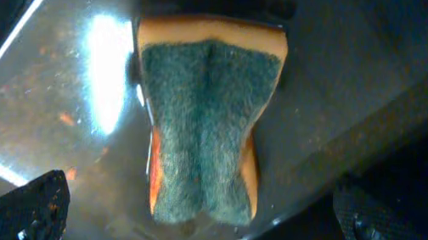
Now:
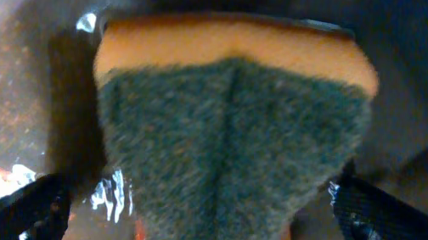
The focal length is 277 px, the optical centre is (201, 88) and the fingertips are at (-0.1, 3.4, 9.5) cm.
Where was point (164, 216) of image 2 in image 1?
[171, 127]
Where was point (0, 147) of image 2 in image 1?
[66, 98]
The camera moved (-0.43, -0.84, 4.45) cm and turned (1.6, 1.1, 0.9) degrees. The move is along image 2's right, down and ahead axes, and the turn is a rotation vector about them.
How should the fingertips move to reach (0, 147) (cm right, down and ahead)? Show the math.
Same point in image 1: (66, 98)
Lens distortion: small
Without the rotation = (66, 98) rotated by (-1.6, -1.1, -0.9) degrees = (59, 108)
Shift in x = 59 - 0 = 59 px
Pixels from centre = 59 - 201 = -142 px
Depth = (focal length · move right - pixels from centre · move ahead) / shift = (277 · (-0.43) - (-142) · 4.45) / 59 = (-119.11 - (-631.9)) / 59 = 512.79 / 59 = 8.7 cm
Right of the camera = (x - centre x) · depth / focal length = (0 - 201) · 8.7 / 277 = -6.3 cm
Down from the camera = (y - centre y) · depth / focal length = (147 - 88) · 8.7 / 277 = 1.9 cm
Offset = (right, down, depth) - fingertips = (-6.3, 1.9, 8.7) - (-0.1, 3.4, 9.5) = (-6.2, -1.5, -0.8) cm
Between the fingers? no
